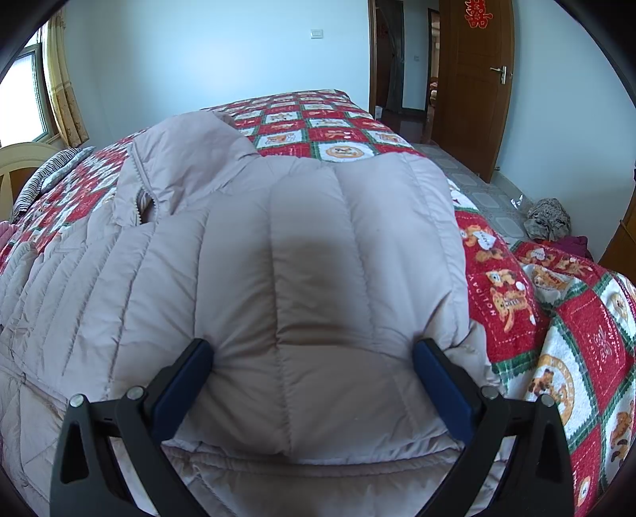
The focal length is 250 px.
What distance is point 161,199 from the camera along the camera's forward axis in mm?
179

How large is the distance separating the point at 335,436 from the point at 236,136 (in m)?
0.25

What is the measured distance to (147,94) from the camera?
1277mm

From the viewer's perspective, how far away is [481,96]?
46.93 inches

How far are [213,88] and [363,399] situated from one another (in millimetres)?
2162

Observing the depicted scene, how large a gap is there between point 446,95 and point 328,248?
2.61 metres

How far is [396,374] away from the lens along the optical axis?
0.08 m

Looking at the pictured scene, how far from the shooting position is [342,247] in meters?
0.11

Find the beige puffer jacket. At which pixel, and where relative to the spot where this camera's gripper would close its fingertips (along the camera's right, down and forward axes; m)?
(302, 278), offset (-0.004, -0.033, -0.023)

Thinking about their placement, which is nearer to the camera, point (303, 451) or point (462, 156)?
point (303, 451)

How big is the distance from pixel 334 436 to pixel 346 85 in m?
2.18

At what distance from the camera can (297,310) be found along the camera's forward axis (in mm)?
100

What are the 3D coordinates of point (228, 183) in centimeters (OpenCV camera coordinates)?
(-7.5, -8.0, 20.5)

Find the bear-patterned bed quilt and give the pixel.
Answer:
(556, 318)

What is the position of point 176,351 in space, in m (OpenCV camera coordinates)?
(-0.061, 0.037, 0.095)

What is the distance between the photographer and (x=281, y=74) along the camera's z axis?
144.0 cm

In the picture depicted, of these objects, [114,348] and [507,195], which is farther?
[507,195]

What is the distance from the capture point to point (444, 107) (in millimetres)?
1735
